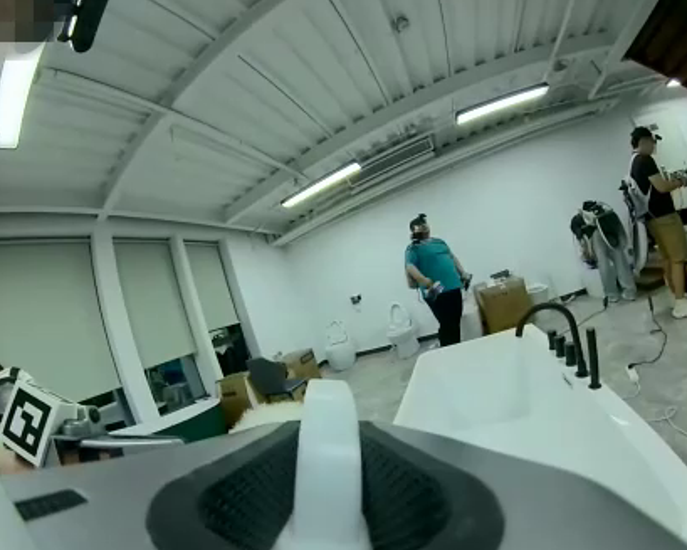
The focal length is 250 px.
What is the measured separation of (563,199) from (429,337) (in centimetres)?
282.6

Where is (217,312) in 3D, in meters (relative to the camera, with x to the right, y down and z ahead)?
(-1.625, 0.463, 3.033)

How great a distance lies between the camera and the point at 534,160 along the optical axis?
10.049 feet

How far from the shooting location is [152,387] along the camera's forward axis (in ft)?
6.78

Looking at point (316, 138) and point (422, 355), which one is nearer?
point (422, 355)

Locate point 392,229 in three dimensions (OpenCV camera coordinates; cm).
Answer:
(76.2, -71.3, 393.1)

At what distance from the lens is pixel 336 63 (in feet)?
5.68

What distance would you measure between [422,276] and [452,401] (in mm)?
1313

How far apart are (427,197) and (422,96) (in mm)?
1657

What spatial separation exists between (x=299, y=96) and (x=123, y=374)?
2884 millimetres

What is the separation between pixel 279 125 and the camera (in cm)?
220.2

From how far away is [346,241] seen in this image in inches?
165.64

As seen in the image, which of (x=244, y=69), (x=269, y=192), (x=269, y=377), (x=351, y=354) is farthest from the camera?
(x=351, y=354)

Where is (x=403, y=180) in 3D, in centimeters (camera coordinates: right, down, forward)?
(85.2, -133.1, 345.9)

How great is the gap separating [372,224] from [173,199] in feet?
9.25

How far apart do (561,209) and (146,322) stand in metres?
5.30

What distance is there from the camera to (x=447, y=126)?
3052mm

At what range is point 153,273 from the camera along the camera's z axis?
94.13 inches

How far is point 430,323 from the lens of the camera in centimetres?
371.9

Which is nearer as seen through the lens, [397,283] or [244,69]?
[244,69]

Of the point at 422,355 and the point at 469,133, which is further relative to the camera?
the point at 469,133

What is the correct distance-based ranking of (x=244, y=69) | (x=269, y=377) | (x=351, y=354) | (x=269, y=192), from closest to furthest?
(x=244, y=69), (x=269, y=377), (x=269, y=192), (x=351, y=354)

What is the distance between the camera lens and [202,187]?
100.76 inches
